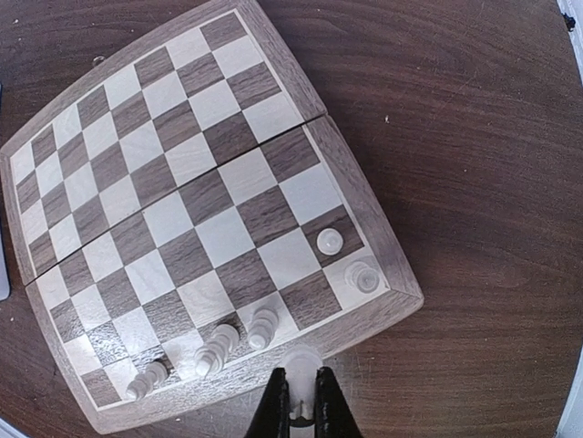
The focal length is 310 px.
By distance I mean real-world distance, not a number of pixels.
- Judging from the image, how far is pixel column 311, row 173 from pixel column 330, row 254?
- About 5.2 cm apart.
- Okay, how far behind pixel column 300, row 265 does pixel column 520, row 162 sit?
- It's 2.9 cm deeper.
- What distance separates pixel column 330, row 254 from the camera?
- It's about 18.1 cm away.
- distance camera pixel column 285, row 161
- Depth: 19.6 cm.
